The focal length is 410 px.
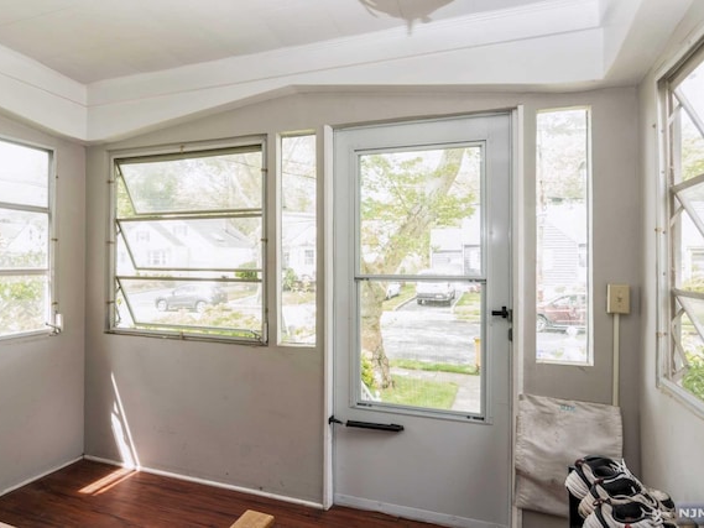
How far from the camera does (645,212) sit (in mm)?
1893

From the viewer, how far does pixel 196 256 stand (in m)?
2.74

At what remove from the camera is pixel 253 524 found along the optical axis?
113cm

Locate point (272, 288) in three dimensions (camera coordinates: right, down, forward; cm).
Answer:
(-49, 15, 250)

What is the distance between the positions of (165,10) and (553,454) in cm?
282

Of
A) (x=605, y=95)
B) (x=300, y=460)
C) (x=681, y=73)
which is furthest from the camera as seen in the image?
(x=300, y=460)

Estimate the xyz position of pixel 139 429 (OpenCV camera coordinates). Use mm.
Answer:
(-1484, 1155, 2779)

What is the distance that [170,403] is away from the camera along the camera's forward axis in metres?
2.70

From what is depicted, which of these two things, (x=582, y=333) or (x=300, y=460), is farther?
(x=300, y=460)

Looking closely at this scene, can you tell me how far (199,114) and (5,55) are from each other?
1118 mm

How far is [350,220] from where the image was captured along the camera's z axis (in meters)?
2.38

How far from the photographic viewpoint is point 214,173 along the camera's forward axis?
2.69 m

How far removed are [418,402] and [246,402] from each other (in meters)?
1.06

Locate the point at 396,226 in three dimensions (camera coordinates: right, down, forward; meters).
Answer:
(0.25, -0.21, 2.32)

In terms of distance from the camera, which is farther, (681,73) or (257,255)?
(257,255)

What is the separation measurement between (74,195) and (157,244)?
73 centimetres

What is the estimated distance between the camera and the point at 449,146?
2225mm

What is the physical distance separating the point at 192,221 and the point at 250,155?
2.03 ft

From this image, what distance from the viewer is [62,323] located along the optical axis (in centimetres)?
278

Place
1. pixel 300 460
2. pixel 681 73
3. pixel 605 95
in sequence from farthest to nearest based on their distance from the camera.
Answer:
pixel 300 460 > pixel 605 95 > pixel 681 73

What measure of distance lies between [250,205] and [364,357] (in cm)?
120

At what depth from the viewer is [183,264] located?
9.08 feet

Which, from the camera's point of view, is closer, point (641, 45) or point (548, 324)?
point (641, 45)
